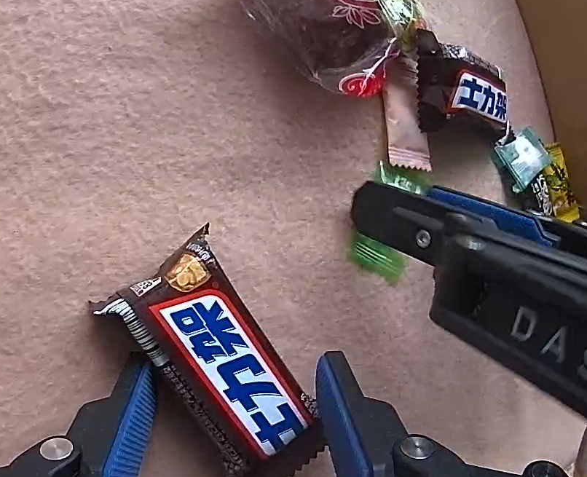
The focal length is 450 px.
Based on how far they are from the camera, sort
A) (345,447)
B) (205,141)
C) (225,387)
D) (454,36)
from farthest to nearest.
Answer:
1. (454,36)
2. (205,141)
3. (225,387)
4. (345,447)

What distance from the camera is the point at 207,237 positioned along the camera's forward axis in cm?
13.0

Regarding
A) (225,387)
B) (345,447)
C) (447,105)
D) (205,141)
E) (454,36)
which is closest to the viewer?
(345,447)

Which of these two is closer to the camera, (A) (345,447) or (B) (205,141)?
(A) (345,447)

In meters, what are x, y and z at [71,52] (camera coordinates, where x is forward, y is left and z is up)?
(0.114, 0.064, 0.056)

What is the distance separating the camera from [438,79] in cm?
16.2

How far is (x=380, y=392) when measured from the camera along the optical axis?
0.522ft

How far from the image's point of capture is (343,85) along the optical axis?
0.131 metres

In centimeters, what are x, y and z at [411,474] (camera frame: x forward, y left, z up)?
(7.2, -2.3, -4.3)

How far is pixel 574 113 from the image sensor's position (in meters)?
0.228

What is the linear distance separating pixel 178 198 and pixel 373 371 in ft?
0.304

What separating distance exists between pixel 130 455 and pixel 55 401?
37 mm

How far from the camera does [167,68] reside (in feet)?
0.422

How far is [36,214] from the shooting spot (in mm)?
107

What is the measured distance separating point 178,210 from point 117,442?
0.070 meters

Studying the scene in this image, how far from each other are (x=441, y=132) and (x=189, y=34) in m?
0.115

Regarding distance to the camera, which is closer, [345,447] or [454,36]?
[345,447]

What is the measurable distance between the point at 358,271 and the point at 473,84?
8.8cm

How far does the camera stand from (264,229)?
0.141 m

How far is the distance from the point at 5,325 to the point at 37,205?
0.112 feet

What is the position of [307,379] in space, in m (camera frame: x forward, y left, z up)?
(0.144, -0.005, -0.047)

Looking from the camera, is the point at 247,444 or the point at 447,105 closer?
the point at 247,444

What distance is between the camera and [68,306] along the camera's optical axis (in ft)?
0.357
